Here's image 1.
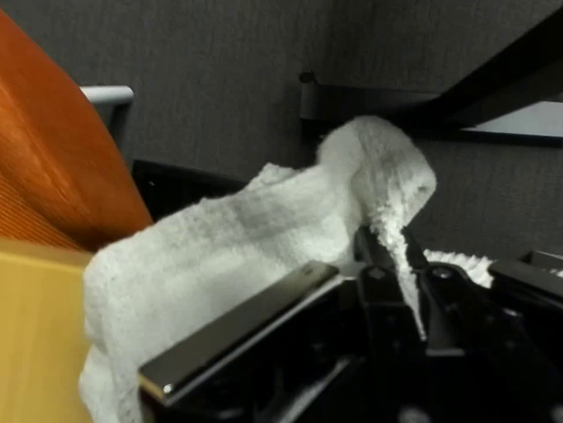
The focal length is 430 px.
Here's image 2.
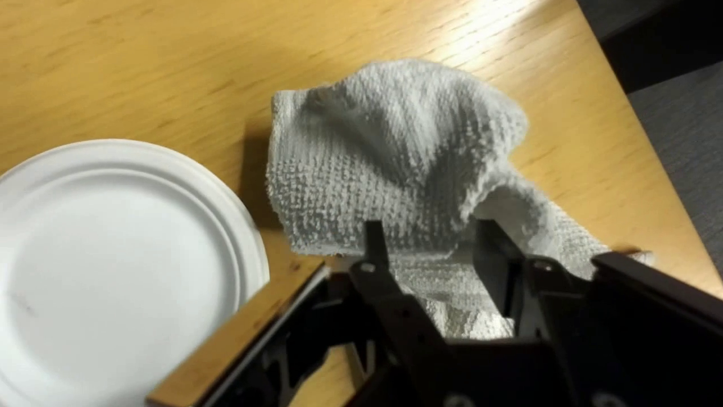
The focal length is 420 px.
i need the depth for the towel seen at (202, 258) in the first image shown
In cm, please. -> 15.8
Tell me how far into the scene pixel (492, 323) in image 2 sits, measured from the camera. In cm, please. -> 25.9
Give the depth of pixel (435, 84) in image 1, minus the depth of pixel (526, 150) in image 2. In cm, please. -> 62.1
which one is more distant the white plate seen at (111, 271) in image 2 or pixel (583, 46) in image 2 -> pixel (583, 46) in image 2
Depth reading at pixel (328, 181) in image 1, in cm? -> 16.1
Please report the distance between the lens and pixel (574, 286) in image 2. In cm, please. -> 11.2
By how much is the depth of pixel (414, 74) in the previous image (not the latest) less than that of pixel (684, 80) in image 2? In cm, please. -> 31.4
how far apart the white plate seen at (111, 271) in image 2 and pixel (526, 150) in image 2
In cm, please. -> 27.8
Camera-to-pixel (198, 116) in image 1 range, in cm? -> 97.3
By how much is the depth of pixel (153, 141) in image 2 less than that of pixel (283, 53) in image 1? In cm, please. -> 69.1
